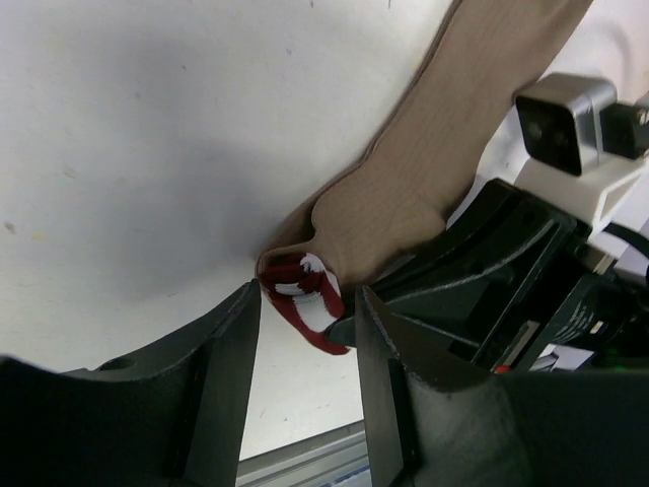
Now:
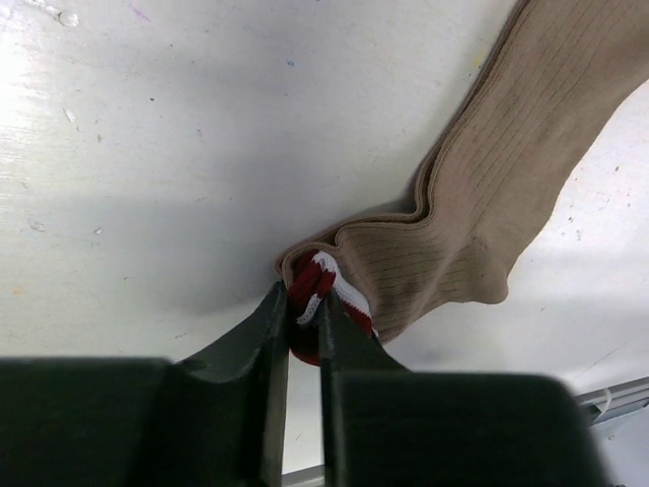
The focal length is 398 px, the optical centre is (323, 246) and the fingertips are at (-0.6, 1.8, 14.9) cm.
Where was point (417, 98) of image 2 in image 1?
[374, 91]
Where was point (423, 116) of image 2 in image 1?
[376, 104]
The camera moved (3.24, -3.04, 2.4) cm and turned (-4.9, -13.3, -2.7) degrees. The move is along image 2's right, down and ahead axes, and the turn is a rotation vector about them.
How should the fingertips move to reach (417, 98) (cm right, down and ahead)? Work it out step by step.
Same point in image 1: (374, 91)
Lens distortion: small
With the camera's turn undone = (374, 91) rotated by (4.9, 13.3, 2.7) degrees = (486, 44)
Disparity in x = 486 - 417 = 69 px
Pixels from centre = 486 - 323 = 163 px
Depth = (focal length × move right - pixels from centre × move ahead) / disparity = (398 × 3.24 - 163 × 2.4) / 69 = (1289.52 - 391.2) / 69 = 898.32 / 69 = 13.0 cm
Right of the camera = (x - centre x) × depth / focal length = (417 - 323) × 13.0 / 398 = 3.1 cm
Down from the camera = (y - centre y) × depth / focal length = (98 - 246) × 13.0 / 398 = -4.8 cm
Offset = (right, down, depth) - fingertips = (3.1, -4.8, 13.0) - (-0.6, 1.8, 14.9) = (3.7, -6.6, -1.9) cm
Is that point where the fingertips would close? no
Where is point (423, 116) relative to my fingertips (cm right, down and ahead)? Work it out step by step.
Same point in image 1: (376, 104)
Lens distortion: small
With the camera's turn undone = (376, 104) rotated by (4.9, 13.3, 2.7) degrees = (487, 59)
Disparity in x = 487 - 423 = 64 px
Pixels from centre = 487 - 323 = 164 px
Depth = (focal length × move right - pixels from centre × move ahead) / disparity = (398 × 3.24 - 164 × 2.4) / 64 = (1289.52 - 393.6) / 64 = 895.92 / 64 = 14.0 cm
Right of the camera = (x - centre x) × depth / focal length = (423 - 323) × 14.0 / 398 = 3.5 cm
Down from the camera = (y - centre y) × depth / focal length = (116 - 246) × 14.0 / 398 = -4.6 cm
Offset = (right, down, depth) - fingertips = (3.5, -4.6, 14.0) - (-0.6, 1.8, 14.9) = (4.1, -6.4, -0.9) cm
Is that point where the fingertips would close? no
